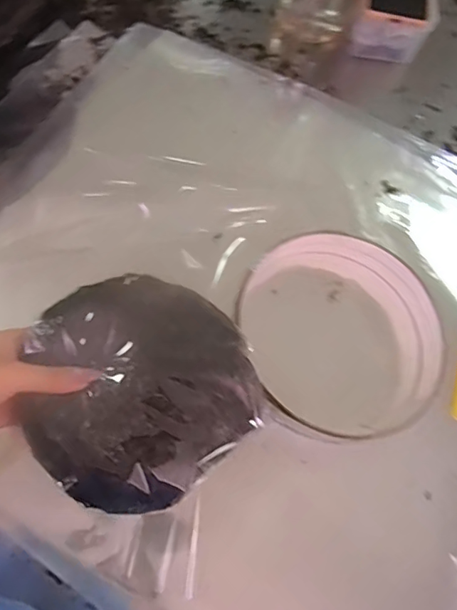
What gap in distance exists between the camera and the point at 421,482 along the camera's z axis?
0.466 m

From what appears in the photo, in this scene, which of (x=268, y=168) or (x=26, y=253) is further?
(x=268, y=168)

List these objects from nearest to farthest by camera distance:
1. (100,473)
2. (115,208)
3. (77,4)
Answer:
(100,473)
(115,208)
(77,4)

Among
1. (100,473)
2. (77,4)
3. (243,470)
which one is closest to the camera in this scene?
(100,473)

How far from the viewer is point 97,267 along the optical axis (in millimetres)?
491

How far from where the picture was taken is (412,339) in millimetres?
483

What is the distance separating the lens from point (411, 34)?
24.41 inches

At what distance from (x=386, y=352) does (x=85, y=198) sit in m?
0.333

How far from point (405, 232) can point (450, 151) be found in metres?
0.155

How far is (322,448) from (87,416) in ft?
0.672

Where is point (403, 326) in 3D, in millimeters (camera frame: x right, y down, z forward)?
(162, 18, 487)

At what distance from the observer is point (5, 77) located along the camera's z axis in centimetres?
55.1

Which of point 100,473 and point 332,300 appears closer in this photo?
point 100,473

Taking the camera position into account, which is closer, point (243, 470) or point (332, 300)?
point (243, 470)

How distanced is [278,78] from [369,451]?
440mm

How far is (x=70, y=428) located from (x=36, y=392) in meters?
0.037

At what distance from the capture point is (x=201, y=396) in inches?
15.37

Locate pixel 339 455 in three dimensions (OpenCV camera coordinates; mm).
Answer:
(94, 128, 458)

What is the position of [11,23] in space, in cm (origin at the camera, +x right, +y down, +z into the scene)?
(-21.0, -27.1, 44.2)

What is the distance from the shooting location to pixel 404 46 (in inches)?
24.91

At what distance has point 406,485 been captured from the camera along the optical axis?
1.520 feet

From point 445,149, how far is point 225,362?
0.412m

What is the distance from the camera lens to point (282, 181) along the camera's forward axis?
21.05 inches
